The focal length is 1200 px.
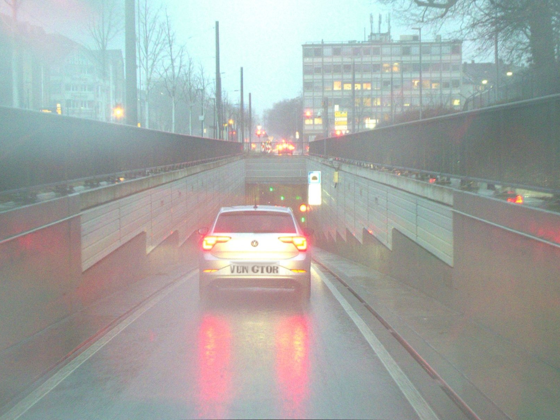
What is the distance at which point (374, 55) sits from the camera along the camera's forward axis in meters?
58.8

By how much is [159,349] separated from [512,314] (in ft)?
19.9

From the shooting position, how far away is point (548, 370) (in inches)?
399

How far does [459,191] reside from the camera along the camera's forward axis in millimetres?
16042

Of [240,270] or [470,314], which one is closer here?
[470,314]

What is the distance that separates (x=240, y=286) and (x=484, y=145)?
13.5 feet

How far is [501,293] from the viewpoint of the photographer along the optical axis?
12.9m

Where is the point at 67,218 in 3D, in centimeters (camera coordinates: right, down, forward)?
(-248, 10, 1397)

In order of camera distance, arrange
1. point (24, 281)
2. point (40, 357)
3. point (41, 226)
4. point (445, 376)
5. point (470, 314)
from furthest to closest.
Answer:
point (470, 314)
point (41, 226)
point (24, 281)
point (40, 357)
point (445, 376)

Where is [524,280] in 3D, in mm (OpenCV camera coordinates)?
(2367, 681, 11633)

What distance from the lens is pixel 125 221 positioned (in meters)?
19.1

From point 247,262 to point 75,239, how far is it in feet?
11.5

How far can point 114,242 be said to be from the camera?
1804 centimetres

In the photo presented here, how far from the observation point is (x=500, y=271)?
42.7 feet

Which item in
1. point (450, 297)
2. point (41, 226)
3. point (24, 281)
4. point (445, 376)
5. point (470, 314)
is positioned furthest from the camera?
point (450, 297)

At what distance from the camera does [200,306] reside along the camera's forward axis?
17.1m

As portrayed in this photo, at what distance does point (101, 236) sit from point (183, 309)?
155 centimetres

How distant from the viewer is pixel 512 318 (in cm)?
1230

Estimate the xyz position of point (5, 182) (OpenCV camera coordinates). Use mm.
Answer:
(-2721, -271, 11853)

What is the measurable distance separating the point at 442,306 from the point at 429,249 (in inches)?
92.9

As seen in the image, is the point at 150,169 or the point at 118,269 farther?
the point at 150,169

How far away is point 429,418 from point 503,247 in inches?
194

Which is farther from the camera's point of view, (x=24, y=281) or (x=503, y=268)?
(x=503, y=268)
